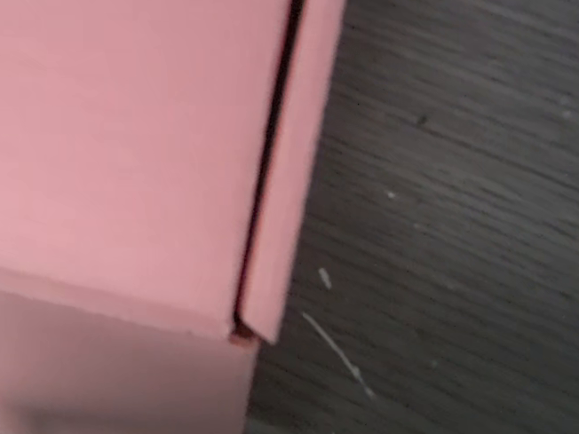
For this image, determine the depth of point (266, 2). Use meters. Just the number. 0.083
For this image, determine the depth of the dark slit located at (294, 19). Use meters. Just the number. 0.085
For this image, determine the depth of point (522, 45). Use meters. Just the number. 0.126
